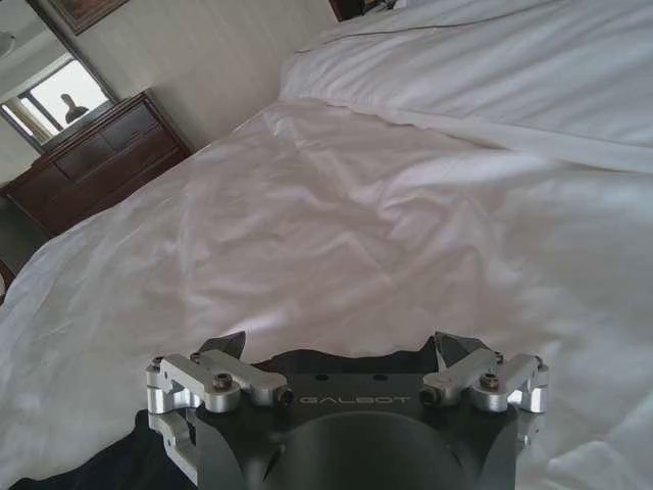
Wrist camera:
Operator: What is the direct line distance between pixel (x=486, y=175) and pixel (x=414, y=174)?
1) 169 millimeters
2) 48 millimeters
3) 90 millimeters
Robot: 3
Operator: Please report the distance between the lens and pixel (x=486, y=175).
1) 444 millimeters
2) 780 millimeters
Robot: 1
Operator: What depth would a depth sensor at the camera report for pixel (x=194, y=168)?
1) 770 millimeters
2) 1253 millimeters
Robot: 2
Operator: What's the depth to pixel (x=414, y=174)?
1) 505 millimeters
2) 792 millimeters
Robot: 1
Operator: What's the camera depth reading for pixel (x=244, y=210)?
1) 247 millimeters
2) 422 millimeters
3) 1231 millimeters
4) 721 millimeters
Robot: 4
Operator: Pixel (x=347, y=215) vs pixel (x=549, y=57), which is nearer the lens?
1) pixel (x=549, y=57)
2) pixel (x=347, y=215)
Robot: 1
